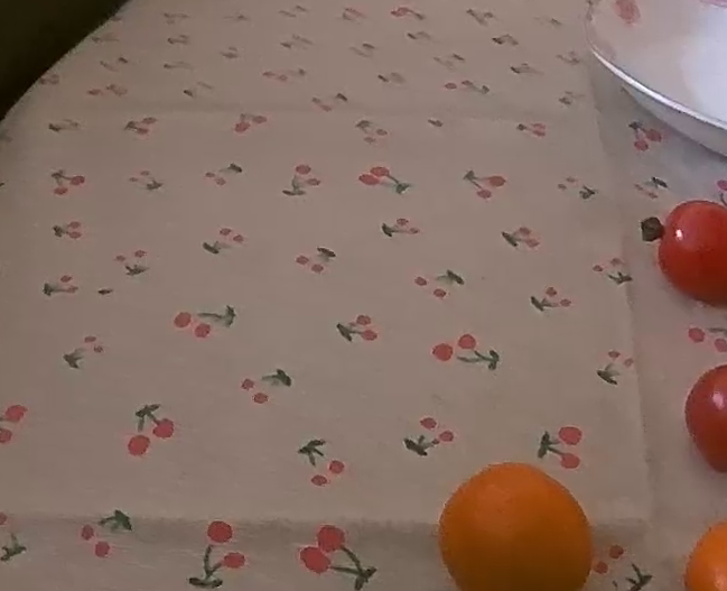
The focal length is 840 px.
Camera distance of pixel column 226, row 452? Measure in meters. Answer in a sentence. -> Looking through the camera, pixel column 226, row 452 is about 0.221 m away.
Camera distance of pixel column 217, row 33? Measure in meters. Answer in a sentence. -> Looking through the camera, pixel column 217, row 33 is about 0.406 m away.
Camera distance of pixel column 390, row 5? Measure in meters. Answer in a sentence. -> Looking through the camera, pixel column 390, row 5 is about 0.425 m away.
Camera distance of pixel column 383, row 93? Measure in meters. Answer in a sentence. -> Looking through the camera, pixel column 383, row 93 is about 0.349 m away.
